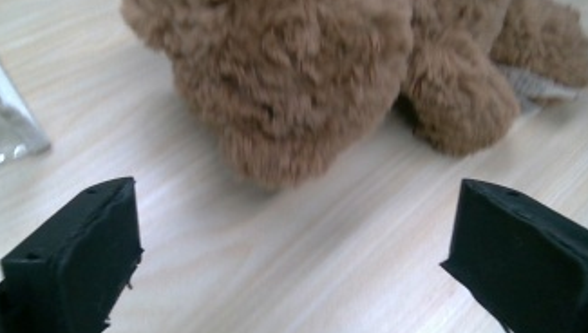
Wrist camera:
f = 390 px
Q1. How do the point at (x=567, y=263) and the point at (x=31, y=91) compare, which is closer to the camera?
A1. The point at (x=567, y=263).

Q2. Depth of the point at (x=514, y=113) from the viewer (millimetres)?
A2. 259 millimeters.

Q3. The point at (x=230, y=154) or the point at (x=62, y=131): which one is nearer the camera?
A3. The point at (x=230, y=154).

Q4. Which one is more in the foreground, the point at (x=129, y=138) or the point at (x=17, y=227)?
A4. The point at (x=17, y=227).

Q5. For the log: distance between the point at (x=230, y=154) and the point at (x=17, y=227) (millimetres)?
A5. 123 millimeters.

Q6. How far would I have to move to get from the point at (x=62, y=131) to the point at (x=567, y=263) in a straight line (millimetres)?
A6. 252 millimeters.

